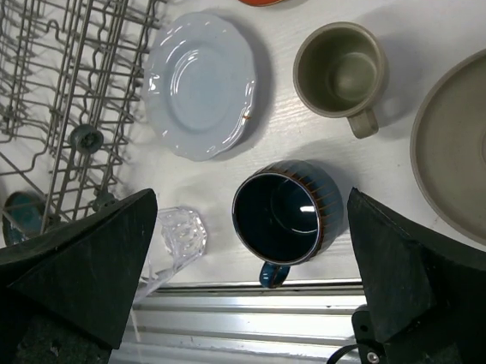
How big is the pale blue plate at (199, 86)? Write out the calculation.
Real size ≈ 14.8 cm
Opposite edges: (188, 158), (209, 14)
Size in pixels = sqrt((209 - 188)^2 + (158 - 14)^2) = 146 px
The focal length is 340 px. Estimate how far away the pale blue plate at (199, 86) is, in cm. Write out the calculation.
Distance = focal length * real size / size in pixels = 340 * 14.8 / 146 = 34.5 cm
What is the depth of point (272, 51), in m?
0.32
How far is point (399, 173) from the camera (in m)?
0.27
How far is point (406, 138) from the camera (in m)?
0.27
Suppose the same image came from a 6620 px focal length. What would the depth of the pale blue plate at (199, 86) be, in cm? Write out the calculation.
Distance = focal length * real size / size in pixels = 6620 * 14.8 / 146 = 671.1 cm
